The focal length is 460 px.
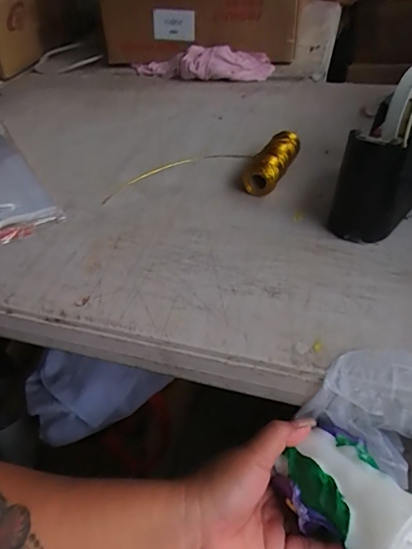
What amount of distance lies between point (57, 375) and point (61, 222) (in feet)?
1.108

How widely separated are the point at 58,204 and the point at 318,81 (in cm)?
51.8

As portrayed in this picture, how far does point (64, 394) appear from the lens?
0.705 metres

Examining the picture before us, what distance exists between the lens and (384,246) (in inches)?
17.81

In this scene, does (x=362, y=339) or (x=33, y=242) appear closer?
(x=362, y=339)

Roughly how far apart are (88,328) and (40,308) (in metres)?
0.052

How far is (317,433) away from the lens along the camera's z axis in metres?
0.362

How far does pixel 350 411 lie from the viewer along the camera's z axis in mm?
362

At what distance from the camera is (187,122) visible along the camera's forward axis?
0.683 m

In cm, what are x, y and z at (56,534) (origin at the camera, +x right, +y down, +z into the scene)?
(-9.7, 16.8, 30.3)

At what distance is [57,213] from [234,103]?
364 mm

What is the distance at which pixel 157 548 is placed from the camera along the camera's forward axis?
311mm

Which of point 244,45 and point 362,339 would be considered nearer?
point 362,339

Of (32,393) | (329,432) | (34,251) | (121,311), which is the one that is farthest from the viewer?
(32,393)

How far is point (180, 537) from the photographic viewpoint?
31.4cm

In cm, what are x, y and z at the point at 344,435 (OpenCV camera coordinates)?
(10.2, 12.0, 35.9)

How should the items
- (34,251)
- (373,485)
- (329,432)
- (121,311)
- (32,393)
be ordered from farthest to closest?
1. (32,393)
2. (34,251)
3. (121,311)
4. (329,432)
5. (373,485)

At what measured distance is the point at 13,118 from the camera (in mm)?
759

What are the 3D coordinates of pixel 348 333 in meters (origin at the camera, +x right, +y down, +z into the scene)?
(0.112, 0.046, 0.375)

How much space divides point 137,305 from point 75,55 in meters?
0.727

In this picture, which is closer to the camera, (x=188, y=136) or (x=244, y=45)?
(x=188, y=136)

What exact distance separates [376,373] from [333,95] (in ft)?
1.717

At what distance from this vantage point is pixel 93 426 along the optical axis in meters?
0.728
